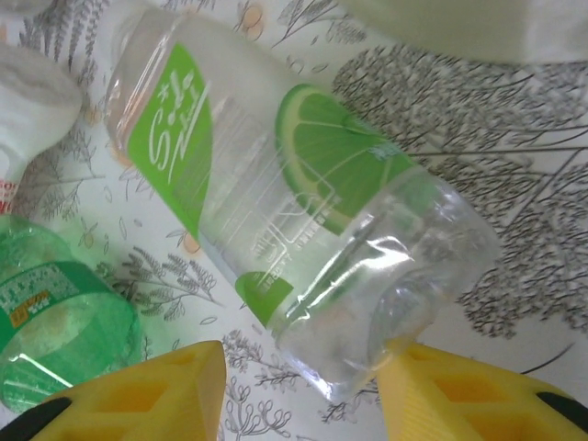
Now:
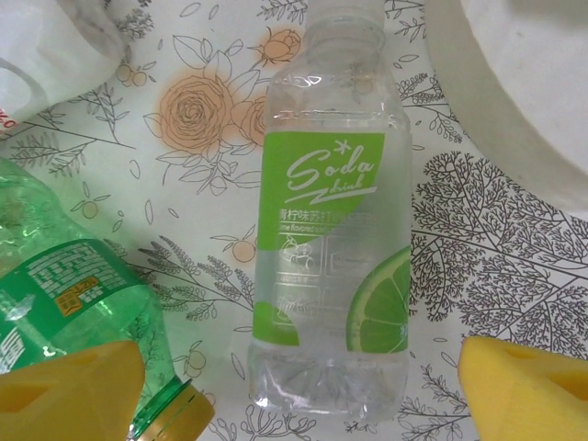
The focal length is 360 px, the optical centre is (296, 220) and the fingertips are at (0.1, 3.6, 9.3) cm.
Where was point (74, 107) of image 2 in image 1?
[67, 159]
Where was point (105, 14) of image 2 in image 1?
[64, 74]
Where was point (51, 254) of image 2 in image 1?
[16, 278]
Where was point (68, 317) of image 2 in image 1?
[17, 328]
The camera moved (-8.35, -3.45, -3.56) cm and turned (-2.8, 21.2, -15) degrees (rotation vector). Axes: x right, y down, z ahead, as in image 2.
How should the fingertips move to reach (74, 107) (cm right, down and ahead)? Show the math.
Same point in image 1: (67, 159)
Lens distortion: small
Without the rotation = (67, 159) rotated by (2.8, -21.2, 15) degrees = (-156, 7)
Parallax in x = -156 - 74 = -230 px
Pixels from centre = -156 - 296 = -452 px
Depth = (focal length · move right - pixels from centre · move ahead) / parallax = (360 · (-8.35) - (-452) · (-3.56)) / (-230) = (-3006 - 1609.12) / (-230) = -4615.12 / (-230) = 20.1 cm
Right of the camera ≈ -12.6 cm
Down from the camera ≈ -6.4 cm
From the fingertips = (right, down, depth) - fingertips = (-12.6, -6.4, 20.1) - (0.1, 3.6, 9.3) = (-12.7, -10.0, 10.8) cm
Is that point where the fingertips would close? no
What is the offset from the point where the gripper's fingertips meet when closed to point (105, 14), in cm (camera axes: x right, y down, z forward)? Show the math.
Same point in image 1: (64, 74)
Lens distortion: small
Without the rotation = (64, 74) rotated by (2.8, -21.2, 15) degrees = (-130, -112)
Parallax in x = -130 - 105 = -235 px
Pixels from centre = -130 - 296 = -426 px
Depth = (focal length · move right - pixels from centre · move ahead) / parallax = (360 · (-8.35) - (-426) · (-3.56)) / (-235) = (-3006 - 1516.56) / (-235) = -4522.56 / (-235) = 19.2 cm
Right of the camera ≈ -10.3 cm
Down from the camera ≈ -11.1 cm
From the fingertips = (right, down, depth) - fingertips = (-10.3, -11.1, 19.2) - (0.1, 3.6, 9.3) = (-10.4, -14.7, 9.9) cm
Is that point where the fingertips would close? no
